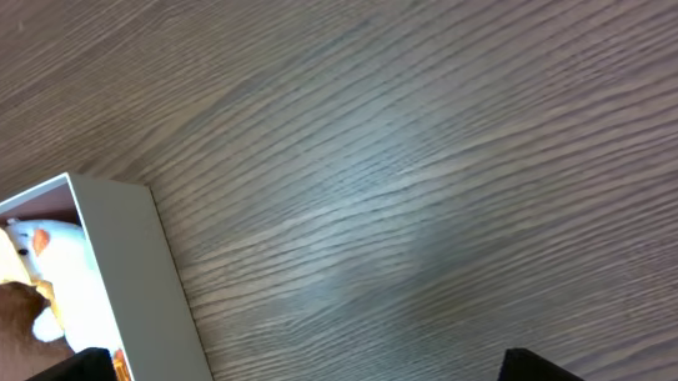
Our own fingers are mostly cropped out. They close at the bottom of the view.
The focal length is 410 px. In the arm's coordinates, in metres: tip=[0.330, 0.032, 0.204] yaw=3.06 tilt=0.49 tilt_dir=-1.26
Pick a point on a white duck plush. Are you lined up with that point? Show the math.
White duck plush: at (55, 251)
Spot straight below the gripper: (357, 275)
Offset right in the picture: about -0.213 m
Offset up in the picture: about 0.017 m
Picture right, in the arm's axes = (cos(yaw), sin(yaw)) = (cos(3.06), sin(3.06)) = (-0.997, 0.082)
Picture up, in the arm's axes = (-sin(yaw), cos(yaw)) = (-0.082, -0.997)
Move = offset right * picture right + offset up * picture up = -0.213 * (-0.997, 0.082) + 0.017 * (-0.082, -0.997) = (0.211, -0.034) m
Target = tip + move = (0.330, 0.032) + (0.211, -0.034) = (0.541, -0.002) m
Length of the move = sqrt(0.211^2 + (-0.034)^2) = 0.214 m
Lined up (within 0.02 m)? 0.214 >= 0.02, so no
